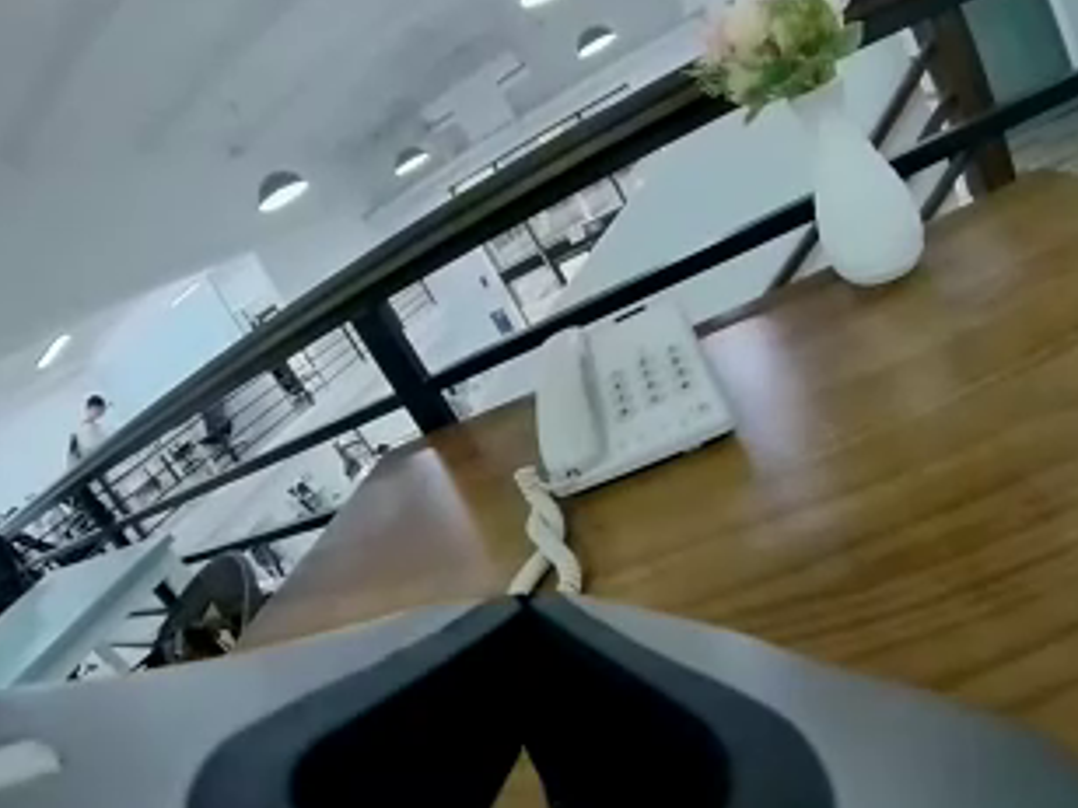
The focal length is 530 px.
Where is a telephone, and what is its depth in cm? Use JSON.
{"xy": [628, 393], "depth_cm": 51.0}
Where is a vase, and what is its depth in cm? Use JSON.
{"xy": [869, 218], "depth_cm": 50.3}
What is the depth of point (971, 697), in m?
0.167
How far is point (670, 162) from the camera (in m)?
2.190
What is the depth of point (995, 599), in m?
0.197
